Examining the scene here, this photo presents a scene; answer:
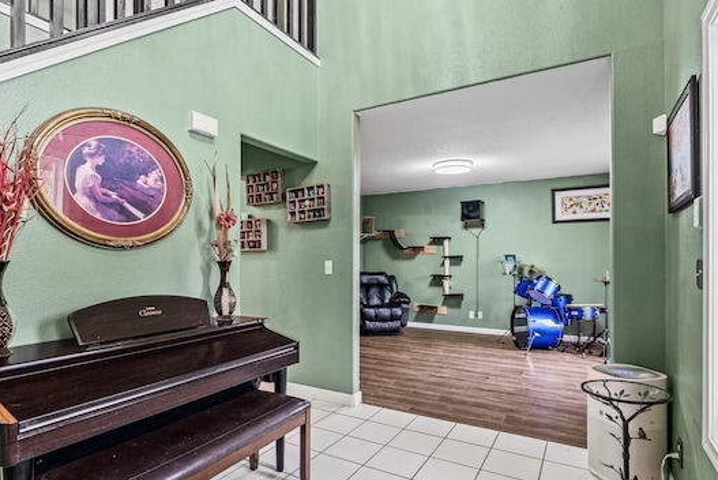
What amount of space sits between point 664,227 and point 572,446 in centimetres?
150

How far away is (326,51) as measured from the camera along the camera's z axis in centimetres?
350

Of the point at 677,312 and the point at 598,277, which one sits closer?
the point at 677,312

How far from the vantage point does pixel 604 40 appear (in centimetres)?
249

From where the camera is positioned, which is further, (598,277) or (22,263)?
(598,277)

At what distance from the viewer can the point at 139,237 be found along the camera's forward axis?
79.7 inches

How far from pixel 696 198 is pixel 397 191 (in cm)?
575

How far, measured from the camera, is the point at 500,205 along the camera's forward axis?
20.9 feet

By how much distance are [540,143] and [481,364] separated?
8.48 ft

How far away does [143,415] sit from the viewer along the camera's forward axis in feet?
4.72

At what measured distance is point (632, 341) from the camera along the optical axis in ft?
7.53

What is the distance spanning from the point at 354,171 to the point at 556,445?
251cm

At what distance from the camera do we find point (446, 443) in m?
2.54

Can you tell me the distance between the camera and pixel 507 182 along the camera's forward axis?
6307mm

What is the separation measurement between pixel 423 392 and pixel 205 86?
303cm

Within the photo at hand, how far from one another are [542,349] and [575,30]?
3.98 m

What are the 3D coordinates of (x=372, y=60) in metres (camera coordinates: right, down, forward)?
(0.11, -1.48, 3.28)

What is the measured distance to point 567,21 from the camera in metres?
2.61

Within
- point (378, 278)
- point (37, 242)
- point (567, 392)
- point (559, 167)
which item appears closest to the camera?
point (37, 242)

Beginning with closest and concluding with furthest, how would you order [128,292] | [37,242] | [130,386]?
1. [130,386]
2. [37,242]
3. [128,292]

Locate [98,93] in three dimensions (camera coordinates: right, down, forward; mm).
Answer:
(-1285, -717, 1915)

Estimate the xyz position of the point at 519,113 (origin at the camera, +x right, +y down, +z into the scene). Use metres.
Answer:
(1.41, -1.10, 3.50)

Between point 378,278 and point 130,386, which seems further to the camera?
point 378,278
